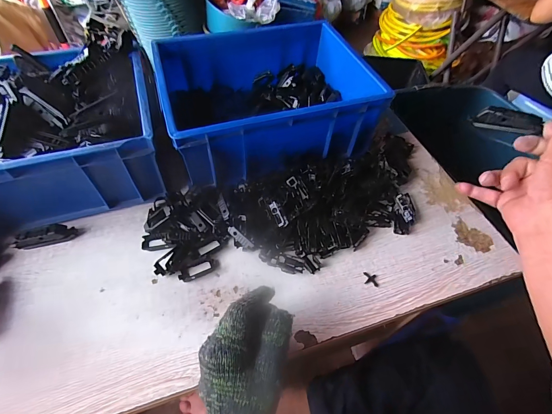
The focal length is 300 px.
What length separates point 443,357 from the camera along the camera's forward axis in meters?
0.509

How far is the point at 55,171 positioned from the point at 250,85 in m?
0.395

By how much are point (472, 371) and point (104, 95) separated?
0.729 m

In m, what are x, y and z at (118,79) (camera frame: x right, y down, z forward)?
(-0.230, -0.185, 0.442)

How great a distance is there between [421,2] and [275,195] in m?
1.810

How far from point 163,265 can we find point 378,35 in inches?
85.57

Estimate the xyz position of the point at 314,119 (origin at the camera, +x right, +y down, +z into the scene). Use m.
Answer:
(0.057, -0.130, 0.450)

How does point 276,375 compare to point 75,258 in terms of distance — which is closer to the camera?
point 276,375

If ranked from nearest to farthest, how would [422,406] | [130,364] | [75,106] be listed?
[130,364], [75,106], [422,406]

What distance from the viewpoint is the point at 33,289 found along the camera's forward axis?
0.391 meters

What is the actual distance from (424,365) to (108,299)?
0.494 metres

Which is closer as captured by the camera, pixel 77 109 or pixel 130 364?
pixel 130 364

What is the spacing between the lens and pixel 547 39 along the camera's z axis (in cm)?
186.2

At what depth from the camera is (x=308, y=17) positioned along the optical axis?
171.3cm

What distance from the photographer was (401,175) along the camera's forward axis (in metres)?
0.515

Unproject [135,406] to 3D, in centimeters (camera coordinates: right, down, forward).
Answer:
(-14.9, 21.2, 32.3)

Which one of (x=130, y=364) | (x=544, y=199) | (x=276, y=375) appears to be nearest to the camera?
(x=276, y=375)

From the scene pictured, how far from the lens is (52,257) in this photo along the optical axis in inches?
16.48

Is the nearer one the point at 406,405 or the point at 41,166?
the point at 41,166

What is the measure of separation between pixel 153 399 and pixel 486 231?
50.9cm

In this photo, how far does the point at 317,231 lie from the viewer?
43.0 centimetres

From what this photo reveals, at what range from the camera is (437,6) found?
1.648 metres

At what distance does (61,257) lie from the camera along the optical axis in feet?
1.373
